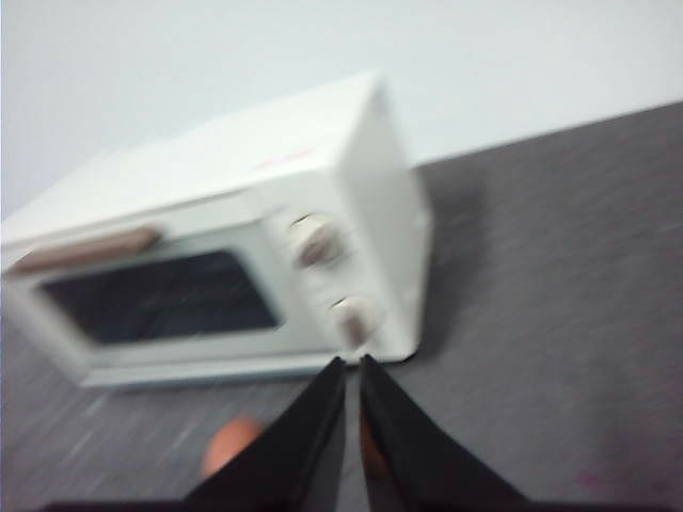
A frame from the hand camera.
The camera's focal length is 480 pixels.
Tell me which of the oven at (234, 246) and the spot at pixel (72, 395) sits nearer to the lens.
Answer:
I'd say the oven at (234, 246).
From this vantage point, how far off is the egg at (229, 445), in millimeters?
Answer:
358 mm.
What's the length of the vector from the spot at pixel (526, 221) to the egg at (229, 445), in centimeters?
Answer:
Straight line: 36.8 cm.
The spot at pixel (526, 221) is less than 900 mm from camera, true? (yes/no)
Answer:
yes
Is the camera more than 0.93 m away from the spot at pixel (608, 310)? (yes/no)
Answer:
no
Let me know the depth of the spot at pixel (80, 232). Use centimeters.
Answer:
Looks like 37.8 cm.
